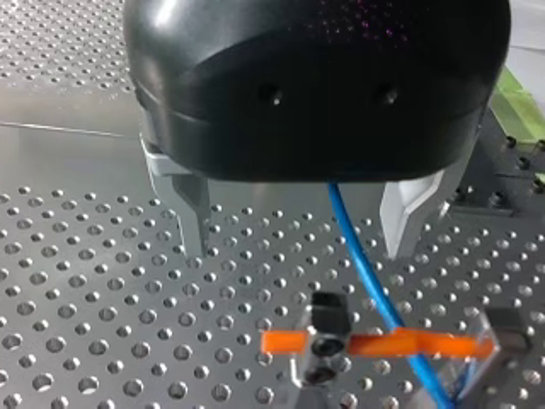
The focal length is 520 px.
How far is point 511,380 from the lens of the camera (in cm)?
26.5

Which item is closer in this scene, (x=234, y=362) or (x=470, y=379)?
(x=470, y=379)

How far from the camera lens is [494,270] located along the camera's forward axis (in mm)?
326

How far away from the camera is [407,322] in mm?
284

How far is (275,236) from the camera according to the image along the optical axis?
1.069ft

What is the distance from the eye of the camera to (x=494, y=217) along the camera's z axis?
367 mm

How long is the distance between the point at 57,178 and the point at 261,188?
0.440 feet

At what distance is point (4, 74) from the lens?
1.387ft

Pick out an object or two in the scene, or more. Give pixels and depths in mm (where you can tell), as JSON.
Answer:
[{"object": "orange-tabbed fork clip", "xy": [378, 345], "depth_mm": 73}, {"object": "blue cable", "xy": [358, 256]}]

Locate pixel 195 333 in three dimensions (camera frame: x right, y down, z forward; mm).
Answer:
(-39, 65, 259)

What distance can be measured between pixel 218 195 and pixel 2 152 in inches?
5.86

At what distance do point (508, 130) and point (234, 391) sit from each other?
1.158ft

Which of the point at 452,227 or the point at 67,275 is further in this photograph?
the point at 452,227

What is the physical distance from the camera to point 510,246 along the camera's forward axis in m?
0.345

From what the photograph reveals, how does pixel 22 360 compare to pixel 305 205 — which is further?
pixel 305 205

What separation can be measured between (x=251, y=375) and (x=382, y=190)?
0.181 m

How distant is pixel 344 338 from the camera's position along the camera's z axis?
0.069 metres

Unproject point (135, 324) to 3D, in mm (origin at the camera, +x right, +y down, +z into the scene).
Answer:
(-69, 61, 258)
